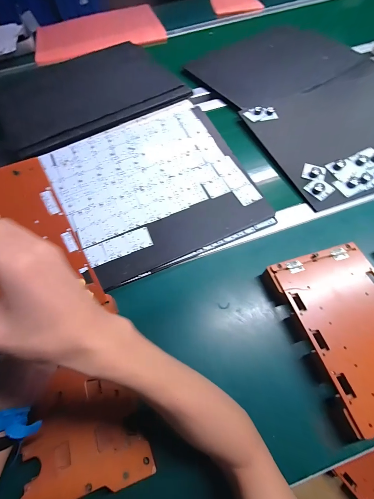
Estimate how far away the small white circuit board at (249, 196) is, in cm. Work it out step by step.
Opposite edges: (237, 199), (257, 190)
Physical size ≈ 4.8 cm
Size in pixels = sqrt((257 - 237)^2 + (199 - 190)^2) = 22 px
Focal length ≈ 230 px
Distance from the camera = focal length * physical size / size in pixels = 230 * 4.8 / 22 = 50.2 cm
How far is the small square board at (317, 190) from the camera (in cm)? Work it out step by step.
Opposite edges: (309, 181), (329, 196)
Physical size ≈ 5.3 cm
Size in pixels = sqrt((329 - 309)^2 + (196 - 181)^2) = 25 px
Distance from the camera = focal length * physical size / size in pixels = 230 * 5.3 / 25 = 48.8 cm
